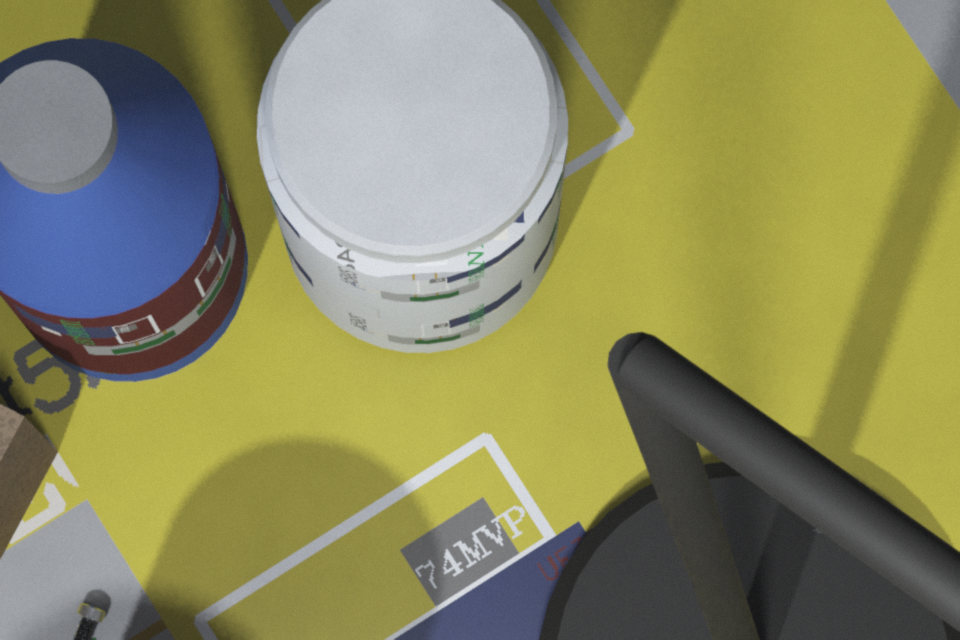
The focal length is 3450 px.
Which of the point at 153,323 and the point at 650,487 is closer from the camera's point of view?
the point at 153,323

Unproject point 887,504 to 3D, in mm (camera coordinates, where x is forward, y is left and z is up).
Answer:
(629, -74, -34)

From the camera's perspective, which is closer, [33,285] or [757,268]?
[33,285]

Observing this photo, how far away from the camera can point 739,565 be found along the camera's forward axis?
0.98 metres

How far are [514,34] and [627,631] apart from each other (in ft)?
0.63

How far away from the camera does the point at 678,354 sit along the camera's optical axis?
0.65 metres

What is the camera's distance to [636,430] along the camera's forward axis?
690 mm

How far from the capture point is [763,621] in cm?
97.4

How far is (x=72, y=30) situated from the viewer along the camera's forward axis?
40.21 inches

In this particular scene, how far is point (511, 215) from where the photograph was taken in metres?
0.87

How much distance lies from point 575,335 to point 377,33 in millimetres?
163

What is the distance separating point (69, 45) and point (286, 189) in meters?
0.07

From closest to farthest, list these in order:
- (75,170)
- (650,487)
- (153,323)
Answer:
(75,170)
(153,323)
(650,487)

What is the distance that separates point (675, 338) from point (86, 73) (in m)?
0.24

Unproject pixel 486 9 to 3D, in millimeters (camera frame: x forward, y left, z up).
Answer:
(873, -2, 79)

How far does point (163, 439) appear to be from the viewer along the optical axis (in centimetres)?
100.1

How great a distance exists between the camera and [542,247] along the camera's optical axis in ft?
3.10
